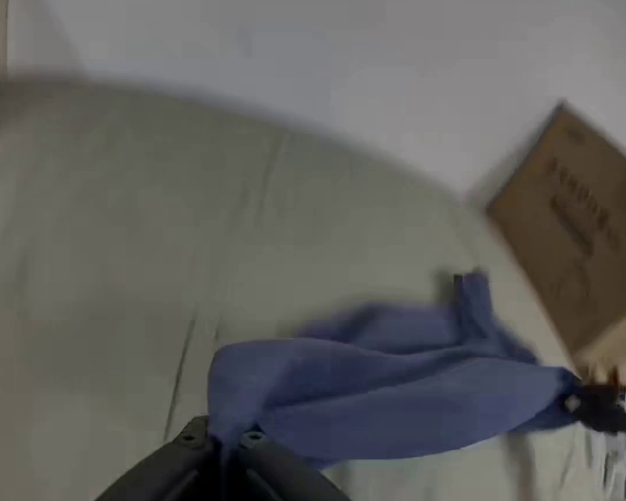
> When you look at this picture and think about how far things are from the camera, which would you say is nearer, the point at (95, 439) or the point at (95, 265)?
The point at (95, 439).
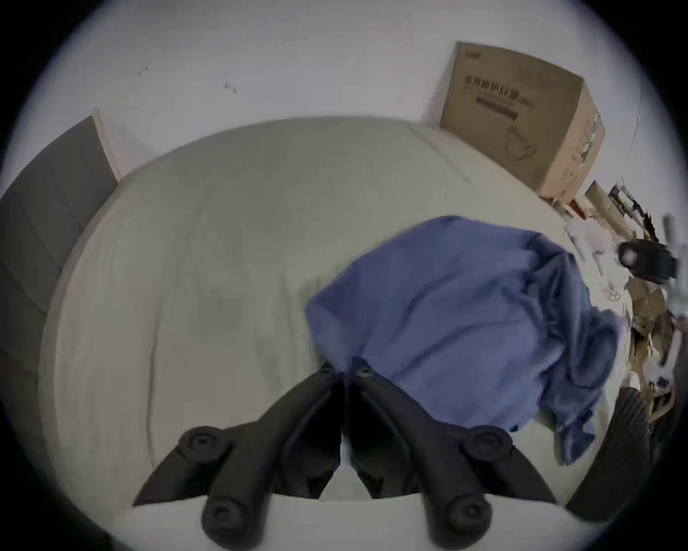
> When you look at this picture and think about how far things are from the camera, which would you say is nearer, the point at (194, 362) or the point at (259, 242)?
The point at (194, 362).
